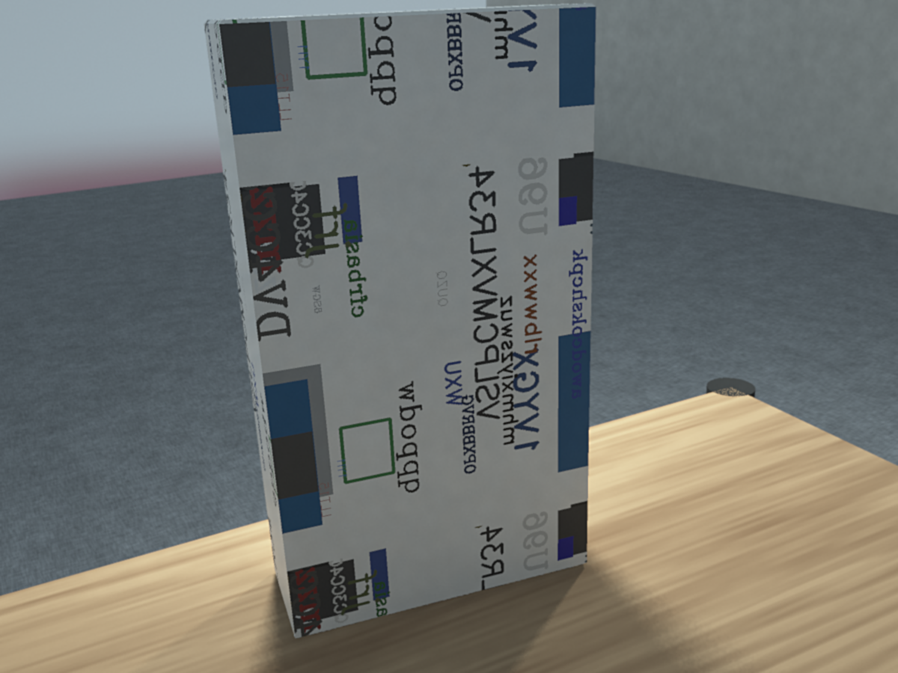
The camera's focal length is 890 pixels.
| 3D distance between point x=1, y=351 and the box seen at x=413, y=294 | 2.208 metres. |
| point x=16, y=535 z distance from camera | 1.379 metres. |
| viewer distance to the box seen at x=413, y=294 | 0.228 metres. |
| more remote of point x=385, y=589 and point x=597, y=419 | Point x=597, y=419. |
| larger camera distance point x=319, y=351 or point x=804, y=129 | Point x=804, y=129. |
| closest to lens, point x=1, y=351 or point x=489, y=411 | Point x=489, y=411. |
